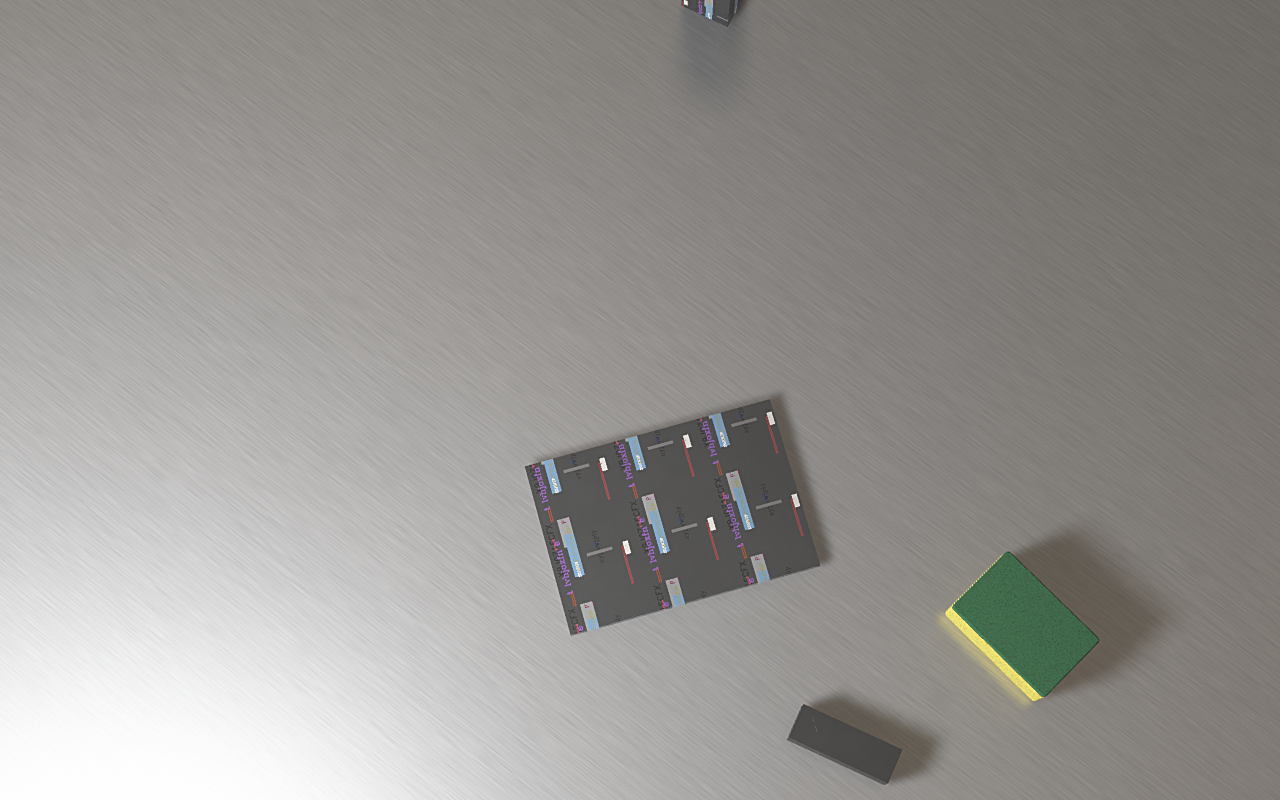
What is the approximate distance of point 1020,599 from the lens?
57.46 inches

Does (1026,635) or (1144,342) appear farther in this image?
(1144,342)

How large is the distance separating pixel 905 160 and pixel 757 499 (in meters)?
0.305

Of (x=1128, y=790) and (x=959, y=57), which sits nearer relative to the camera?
(x=1128, y=790)

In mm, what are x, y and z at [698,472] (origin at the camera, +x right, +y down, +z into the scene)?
(45, 56, 1516)

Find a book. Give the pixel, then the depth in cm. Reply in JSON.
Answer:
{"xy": [671, 517], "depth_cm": 150.8}

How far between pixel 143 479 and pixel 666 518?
407 mm

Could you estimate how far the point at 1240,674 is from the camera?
58.49 inches

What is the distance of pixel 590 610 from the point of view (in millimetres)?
1491

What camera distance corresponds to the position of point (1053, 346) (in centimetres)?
154.8

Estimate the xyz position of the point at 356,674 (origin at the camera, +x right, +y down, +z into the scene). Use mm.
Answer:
(-214, 208, 1490)

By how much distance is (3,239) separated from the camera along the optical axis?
1.574 meters

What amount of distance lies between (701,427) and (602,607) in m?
0.159

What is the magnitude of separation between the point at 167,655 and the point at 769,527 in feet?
1.534

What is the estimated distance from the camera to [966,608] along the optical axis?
145.8 cm

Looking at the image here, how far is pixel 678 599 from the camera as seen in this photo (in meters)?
1.493

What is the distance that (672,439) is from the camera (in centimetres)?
152.2
